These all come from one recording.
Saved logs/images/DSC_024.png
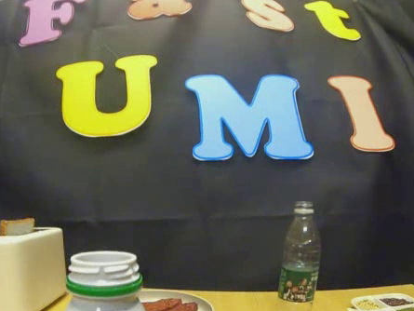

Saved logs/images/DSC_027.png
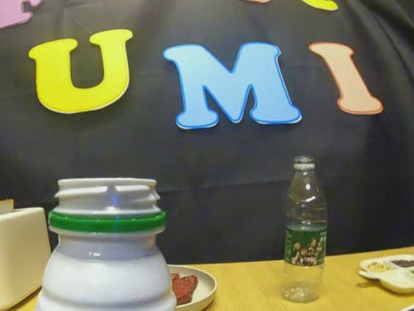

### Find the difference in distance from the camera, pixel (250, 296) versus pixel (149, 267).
Roughly 301mm.

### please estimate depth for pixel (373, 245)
Roughly 778mm.

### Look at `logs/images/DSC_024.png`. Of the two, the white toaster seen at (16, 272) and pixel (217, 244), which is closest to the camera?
The white toaster seen at (16, 272).

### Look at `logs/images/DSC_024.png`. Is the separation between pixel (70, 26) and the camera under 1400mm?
Yes.

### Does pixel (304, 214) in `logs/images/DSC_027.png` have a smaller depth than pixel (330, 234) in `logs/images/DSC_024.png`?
Yes.

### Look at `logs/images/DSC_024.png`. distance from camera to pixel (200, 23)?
Roughly 965mm.

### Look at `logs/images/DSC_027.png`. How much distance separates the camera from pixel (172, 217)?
Roughly 711mm.

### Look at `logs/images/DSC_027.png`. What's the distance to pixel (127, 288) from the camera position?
Roughly 79mm.

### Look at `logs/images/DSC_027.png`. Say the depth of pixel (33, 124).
Roughly 715mm.

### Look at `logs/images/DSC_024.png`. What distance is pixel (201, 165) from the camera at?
Roughly 802mm.

